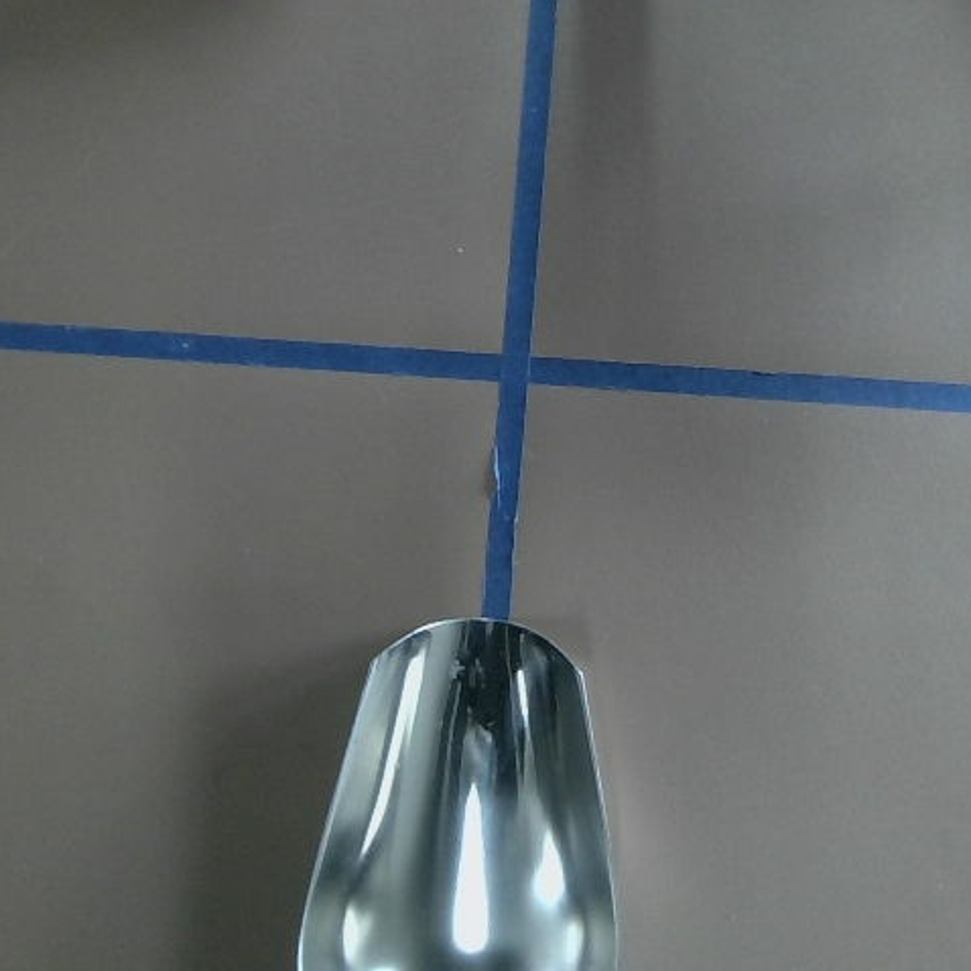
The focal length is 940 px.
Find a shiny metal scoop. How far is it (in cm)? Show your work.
Position in the image: (466, 833)
Edges: (336, 795), (600, 795)
Apparent size = 600 - 336 = 264 px
True size ≈ 8.7 cm
Distance from the camera = focal length * true size / apparent size = 940 * 8.7 / 264 = 31.0 cm
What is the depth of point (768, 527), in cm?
33.3
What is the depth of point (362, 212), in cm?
34.1
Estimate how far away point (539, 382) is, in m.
0.337
